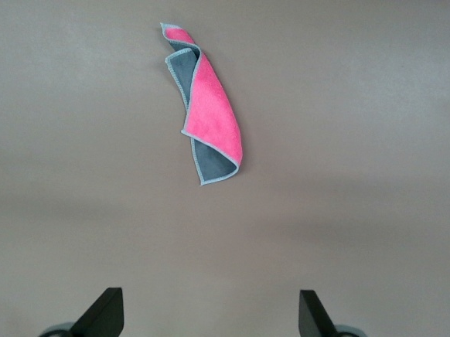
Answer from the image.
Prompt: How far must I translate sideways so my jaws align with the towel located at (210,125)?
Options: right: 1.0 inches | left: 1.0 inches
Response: left: 1.0 inches

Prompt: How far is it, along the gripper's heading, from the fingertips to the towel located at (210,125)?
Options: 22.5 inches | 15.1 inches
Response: 15.1 inches

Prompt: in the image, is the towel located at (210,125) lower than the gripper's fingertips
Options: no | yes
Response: no

